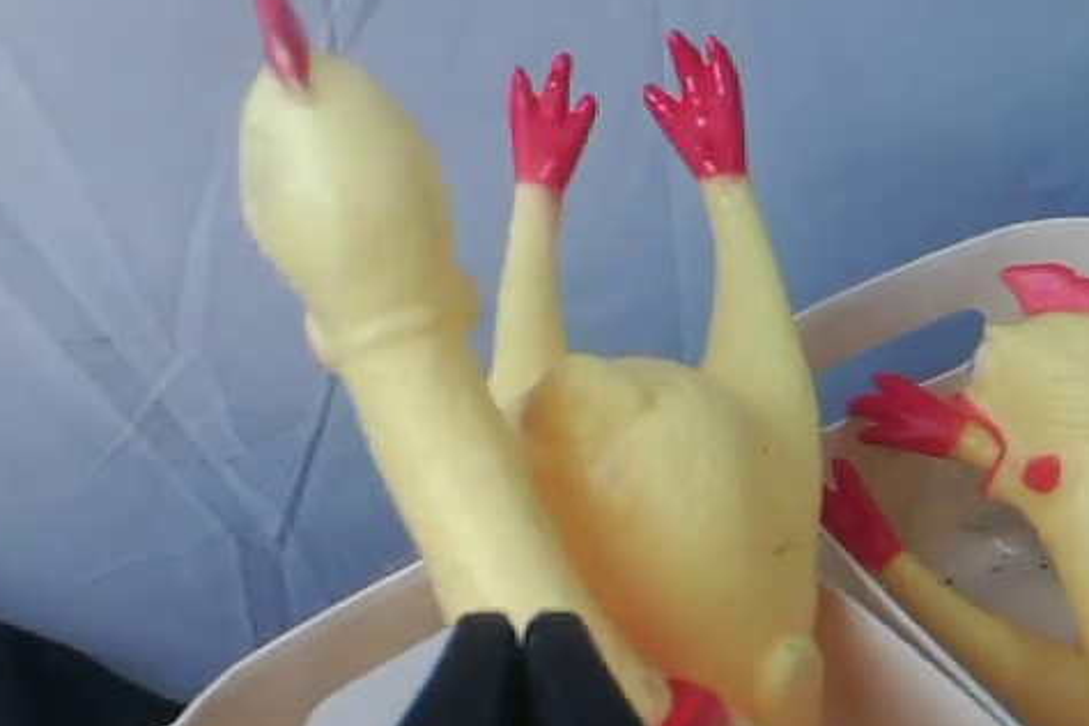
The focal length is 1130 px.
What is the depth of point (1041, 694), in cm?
33.6
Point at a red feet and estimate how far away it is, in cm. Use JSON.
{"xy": [701, 120], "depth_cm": 31.4}
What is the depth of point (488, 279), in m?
0.540
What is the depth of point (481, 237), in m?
0.524
